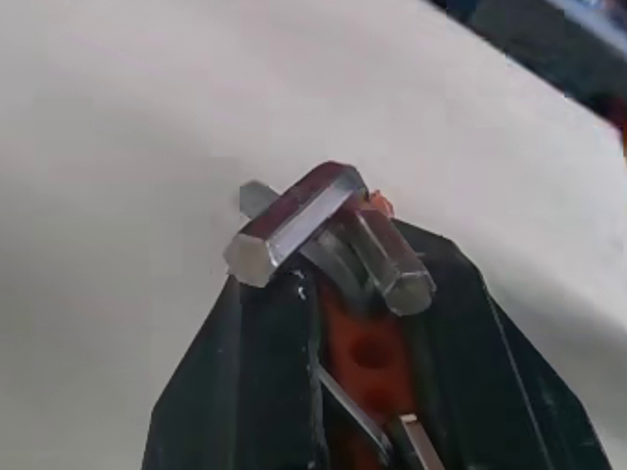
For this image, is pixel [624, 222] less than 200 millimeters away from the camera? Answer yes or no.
No
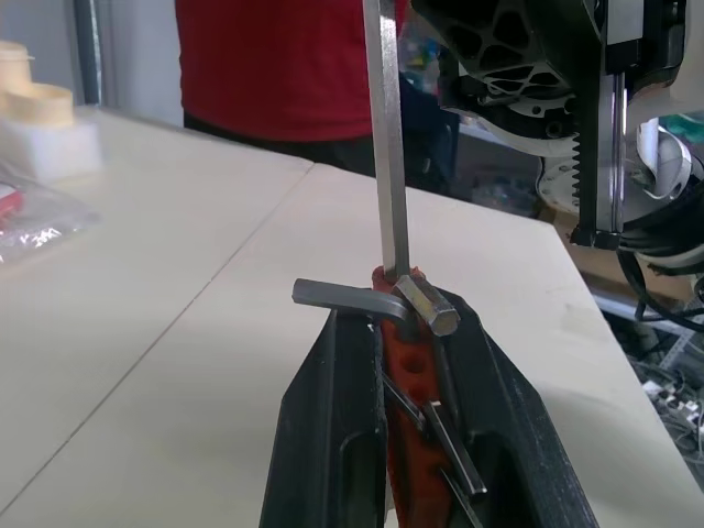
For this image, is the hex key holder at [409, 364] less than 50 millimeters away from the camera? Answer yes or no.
No
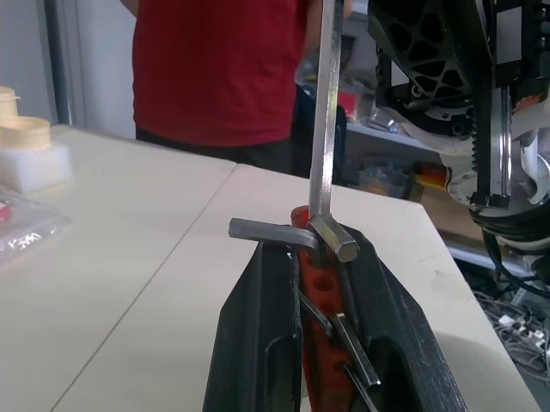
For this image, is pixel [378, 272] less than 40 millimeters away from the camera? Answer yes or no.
No
